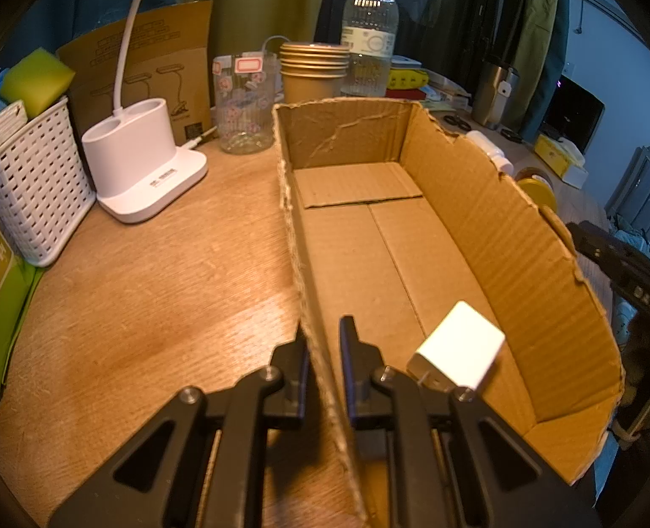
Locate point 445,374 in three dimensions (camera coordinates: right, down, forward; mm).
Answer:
(52, 47, 96)

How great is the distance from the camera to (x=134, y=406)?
0.092 m

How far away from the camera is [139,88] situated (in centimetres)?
16.4

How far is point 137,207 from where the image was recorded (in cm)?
16.3

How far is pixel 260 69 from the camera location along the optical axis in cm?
17.6

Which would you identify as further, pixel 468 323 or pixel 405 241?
pixel 405 241

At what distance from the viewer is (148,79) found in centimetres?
16.4

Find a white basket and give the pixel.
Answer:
[30,185]

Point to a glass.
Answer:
(243, 110)

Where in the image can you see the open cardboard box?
(292,223)

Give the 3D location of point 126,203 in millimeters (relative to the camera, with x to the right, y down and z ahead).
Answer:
(-163, -49, 163)

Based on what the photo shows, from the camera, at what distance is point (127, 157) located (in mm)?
159

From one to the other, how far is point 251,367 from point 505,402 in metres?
0.141

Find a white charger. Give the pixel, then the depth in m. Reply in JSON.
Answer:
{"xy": [458, 346], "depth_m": 0.104}

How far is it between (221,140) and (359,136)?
0.140m

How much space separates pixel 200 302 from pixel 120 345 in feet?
0.194

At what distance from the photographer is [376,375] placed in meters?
0.077

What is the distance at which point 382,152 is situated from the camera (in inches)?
8.80

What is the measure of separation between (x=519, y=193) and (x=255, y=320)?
165 mm

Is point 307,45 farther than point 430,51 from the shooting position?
No

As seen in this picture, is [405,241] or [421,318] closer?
[421,318]
